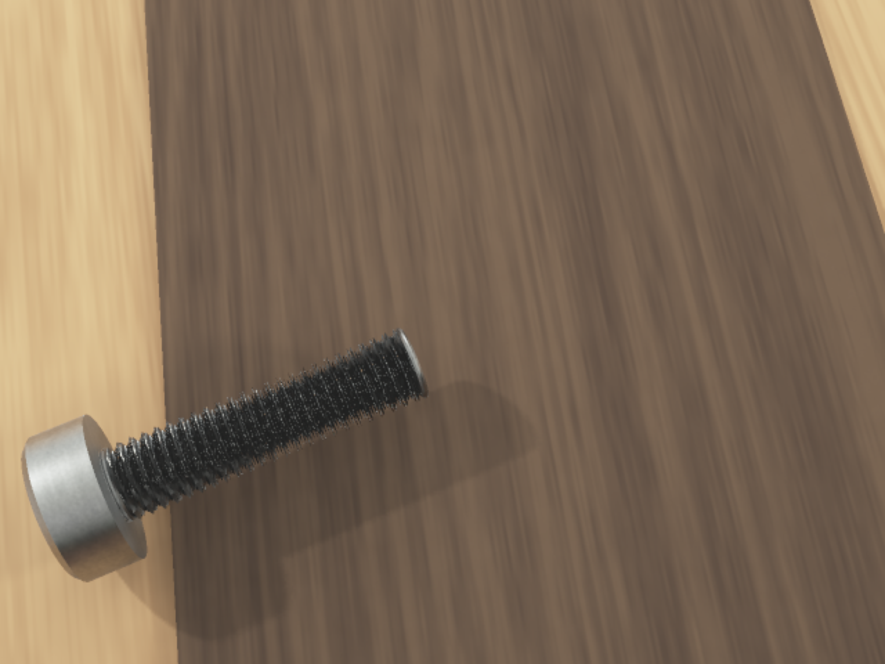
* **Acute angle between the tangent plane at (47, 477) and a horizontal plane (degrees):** 5 degrees
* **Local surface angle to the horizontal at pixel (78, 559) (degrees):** 60 degrees
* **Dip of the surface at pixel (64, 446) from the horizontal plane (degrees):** 26 degrees
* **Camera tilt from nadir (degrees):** 21 degrees
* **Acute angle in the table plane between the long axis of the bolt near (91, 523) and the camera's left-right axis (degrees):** 24 degrees
